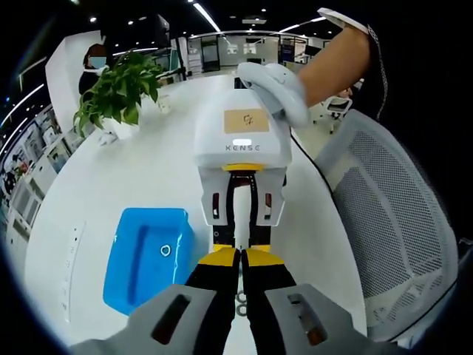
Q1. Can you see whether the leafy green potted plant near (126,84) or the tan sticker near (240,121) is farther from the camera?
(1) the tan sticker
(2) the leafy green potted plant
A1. (2)

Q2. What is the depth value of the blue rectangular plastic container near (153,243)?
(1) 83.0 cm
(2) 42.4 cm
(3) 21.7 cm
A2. (3)

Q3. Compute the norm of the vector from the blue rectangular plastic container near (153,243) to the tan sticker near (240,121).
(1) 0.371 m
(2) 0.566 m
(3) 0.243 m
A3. (3)

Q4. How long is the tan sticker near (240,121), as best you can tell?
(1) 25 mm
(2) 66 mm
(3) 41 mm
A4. (1)

